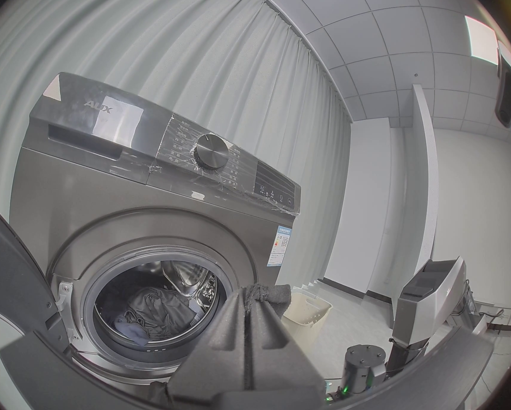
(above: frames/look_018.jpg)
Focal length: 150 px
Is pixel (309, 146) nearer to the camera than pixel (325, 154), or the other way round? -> pixel (309, 146)
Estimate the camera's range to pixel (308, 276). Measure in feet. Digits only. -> 6.0
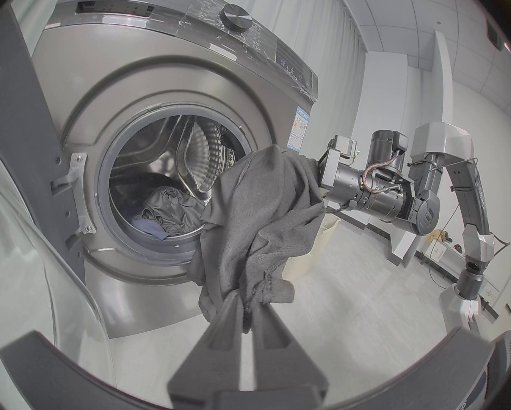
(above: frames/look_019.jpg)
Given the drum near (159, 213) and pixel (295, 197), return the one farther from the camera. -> drum near (159, 213)
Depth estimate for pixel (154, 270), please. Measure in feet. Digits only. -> 0.9
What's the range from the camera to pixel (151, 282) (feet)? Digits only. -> 0.9
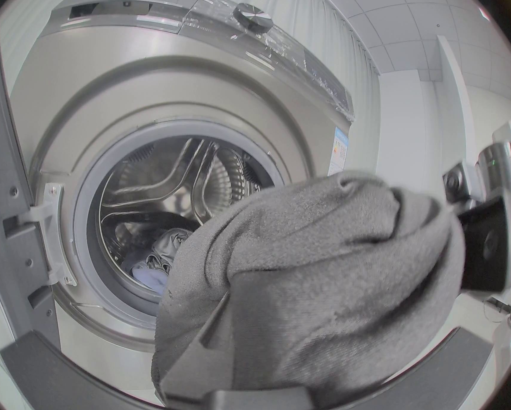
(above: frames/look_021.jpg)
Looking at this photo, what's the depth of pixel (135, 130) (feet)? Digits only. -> 0.4
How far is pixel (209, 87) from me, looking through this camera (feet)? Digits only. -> 0.5
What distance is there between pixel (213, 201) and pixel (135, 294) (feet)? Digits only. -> 1.1
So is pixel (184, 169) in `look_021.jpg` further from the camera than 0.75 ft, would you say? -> Yes.
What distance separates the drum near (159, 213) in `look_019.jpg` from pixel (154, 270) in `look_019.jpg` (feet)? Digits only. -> 0.5
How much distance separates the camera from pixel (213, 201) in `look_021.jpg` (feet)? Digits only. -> 1.6
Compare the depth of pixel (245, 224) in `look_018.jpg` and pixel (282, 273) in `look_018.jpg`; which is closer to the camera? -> pixel (245, 224) in `look_018.jpg`
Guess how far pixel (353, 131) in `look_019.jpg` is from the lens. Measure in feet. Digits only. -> 6.9
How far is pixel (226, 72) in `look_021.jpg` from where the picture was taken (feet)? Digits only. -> 0.5
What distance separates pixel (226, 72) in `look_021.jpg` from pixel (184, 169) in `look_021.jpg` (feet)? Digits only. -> 1.0
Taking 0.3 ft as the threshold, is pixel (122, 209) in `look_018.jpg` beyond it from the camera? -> Yes.
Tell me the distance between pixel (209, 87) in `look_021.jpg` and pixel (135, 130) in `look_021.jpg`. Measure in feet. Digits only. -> 0.3
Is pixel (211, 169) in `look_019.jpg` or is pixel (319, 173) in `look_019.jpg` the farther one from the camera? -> pixel (211, 169) in `look_019.jpg`
